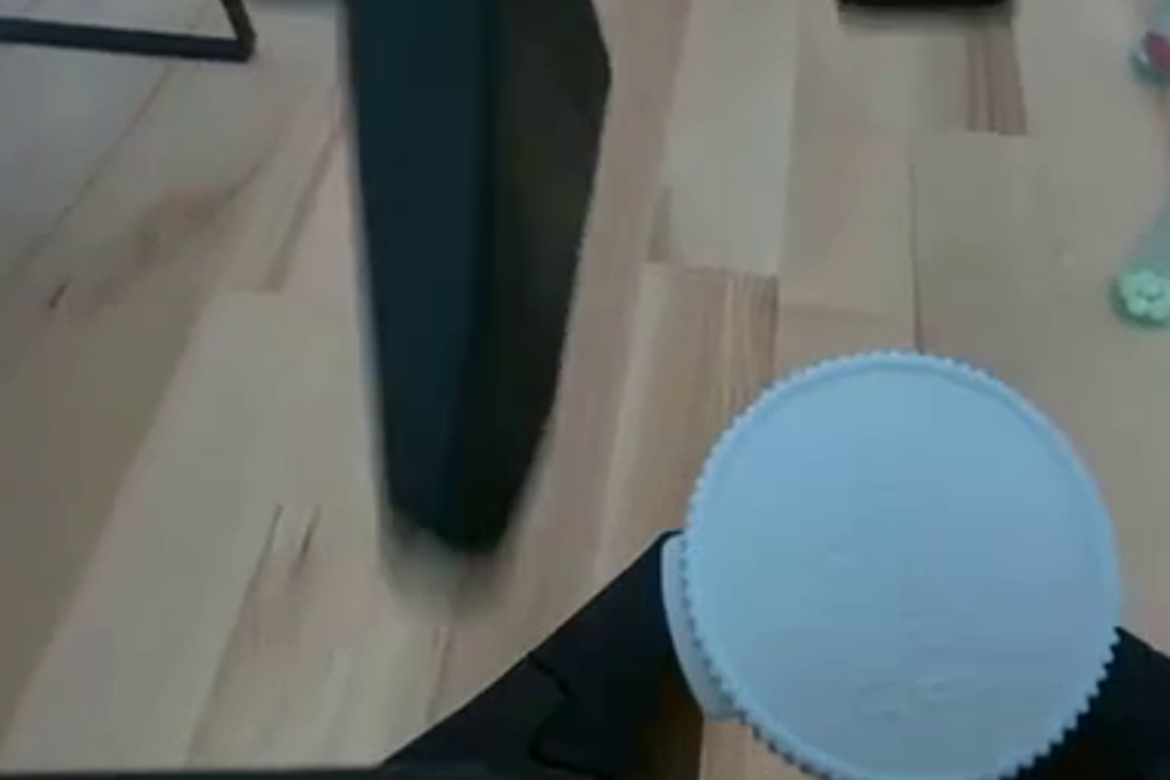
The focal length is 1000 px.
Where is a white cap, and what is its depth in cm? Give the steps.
Position in the image: (898, 563)
Endpoints: (697, 484), (1104, 665)
Size in the image = sqrt((1104 - 697)^2 + (665 - 484)^2) = 445 px
Actual size ≈ 2.8 cm
Distance from the camera = focal length * actual size / size in the image = 1000 * 2.8 / 445 = 6.3 cm
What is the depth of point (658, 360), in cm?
30.4
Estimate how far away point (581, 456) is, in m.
0.285
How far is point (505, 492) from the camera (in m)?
0.077
